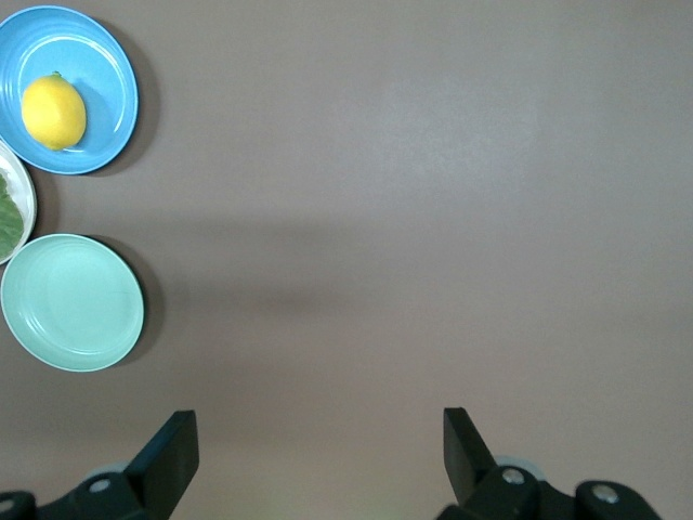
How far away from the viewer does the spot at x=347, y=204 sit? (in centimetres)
55.9 cm

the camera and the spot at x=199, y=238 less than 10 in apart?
no

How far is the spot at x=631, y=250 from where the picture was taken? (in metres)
0.557 m

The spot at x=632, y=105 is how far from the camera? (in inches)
20.5 in

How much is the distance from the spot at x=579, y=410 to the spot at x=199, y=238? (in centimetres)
59.6 cm

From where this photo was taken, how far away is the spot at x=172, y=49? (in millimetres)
527 mm

